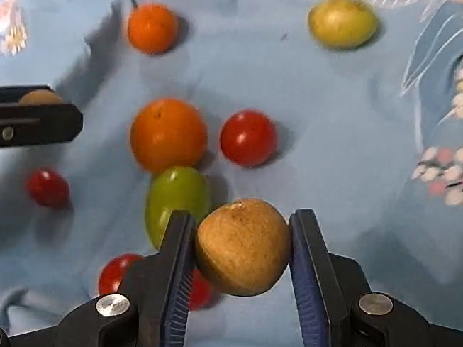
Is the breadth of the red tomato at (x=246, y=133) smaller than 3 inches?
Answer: yes
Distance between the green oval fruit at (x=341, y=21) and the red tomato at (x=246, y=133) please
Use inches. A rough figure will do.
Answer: about 4 inches
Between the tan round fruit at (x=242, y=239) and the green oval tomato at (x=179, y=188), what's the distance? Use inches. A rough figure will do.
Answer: about 4 inches
